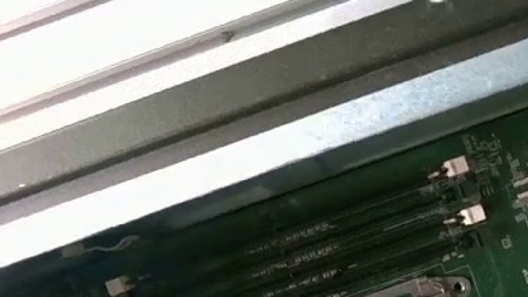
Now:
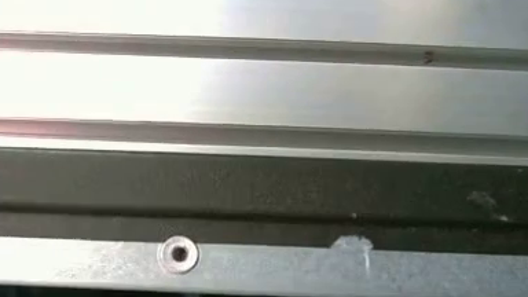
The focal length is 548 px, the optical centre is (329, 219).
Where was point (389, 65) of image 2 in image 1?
[192, 57]
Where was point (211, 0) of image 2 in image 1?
[16, 63]
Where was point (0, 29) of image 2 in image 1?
out of view
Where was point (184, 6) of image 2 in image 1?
out of view
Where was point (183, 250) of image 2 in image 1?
moved
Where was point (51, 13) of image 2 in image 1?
out of view
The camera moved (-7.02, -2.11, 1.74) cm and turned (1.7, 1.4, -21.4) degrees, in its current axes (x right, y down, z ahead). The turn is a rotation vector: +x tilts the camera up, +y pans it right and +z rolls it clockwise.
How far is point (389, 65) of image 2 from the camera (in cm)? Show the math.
Match in image 1: (192, 57)
Lens distortion: small
Corrected for the turn = (192, 57) rotated by (-1.7, -1.4, 21.4) degrees = (245, 32)
Parallax in x = 245 − 389 = -144 px
Pixels from centre = 245 − 329 = -84 px
Depth = (focal length × move right − pixels from centre × move ahead) / parallax = (548 × (-7.02) − (-84) × 1.74) / (-144) = (-3846.96 − (-146.16)) / (-144) = -3700.8 / (-144) = 25.7 cm
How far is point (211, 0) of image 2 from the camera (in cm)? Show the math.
Match in image 1: (16, 63)
Lens distortion: small
Corrected for the turn = (16, 63) rotated by (-1.7, -1.4, 21.4) degrees = (78, -27)
Parallax in x = 78 − 211 = -133 px
Pixels from centre = 78 − 329 = -251 px
Depth = (focal length × move right − pixels from centre × move ahead) / parallax = (548 × (-7.02) − (-251) × 1.74) / (-133) = (-3846.96 − (-436.74)) / (-133) = -3410.22 / (-133) = 25.6 cm
